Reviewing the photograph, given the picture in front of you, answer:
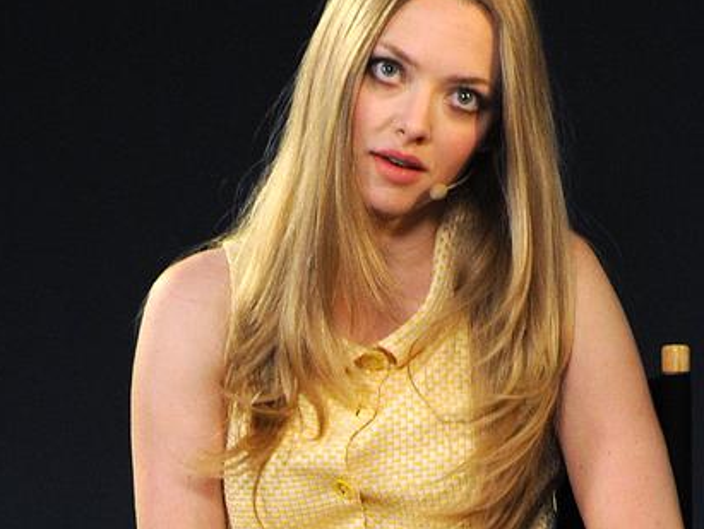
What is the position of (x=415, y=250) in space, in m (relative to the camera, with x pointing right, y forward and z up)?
(0.08, 5.09, 0.02)

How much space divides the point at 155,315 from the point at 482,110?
1.57ft

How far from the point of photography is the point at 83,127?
7126 mm

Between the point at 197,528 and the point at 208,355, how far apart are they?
21 centimetres

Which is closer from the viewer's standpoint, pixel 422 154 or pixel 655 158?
pixel 422 154

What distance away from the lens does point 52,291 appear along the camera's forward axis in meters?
7.17

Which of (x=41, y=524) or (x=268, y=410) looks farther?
(x=41, y=524)

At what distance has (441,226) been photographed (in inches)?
201

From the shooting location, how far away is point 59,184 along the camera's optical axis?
7.14m

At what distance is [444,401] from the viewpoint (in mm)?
4956

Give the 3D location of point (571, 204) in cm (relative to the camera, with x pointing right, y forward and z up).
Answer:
(35, 665, 10)

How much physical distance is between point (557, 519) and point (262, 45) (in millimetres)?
1832

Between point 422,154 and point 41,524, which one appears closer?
point 422,154

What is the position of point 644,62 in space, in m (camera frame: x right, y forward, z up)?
(0.47, 6.62, 0.32)

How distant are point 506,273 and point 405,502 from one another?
321 mm

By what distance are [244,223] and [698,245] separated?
4.99ft

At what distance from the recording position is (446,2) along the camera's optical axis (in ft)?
15.7

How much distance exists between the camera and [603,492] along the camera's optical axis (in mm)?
4866

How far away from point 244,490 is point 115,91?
2.24 m

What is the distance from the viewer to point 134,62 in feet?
23.2

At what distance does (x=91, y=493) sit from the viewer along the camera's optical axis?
7192 mm
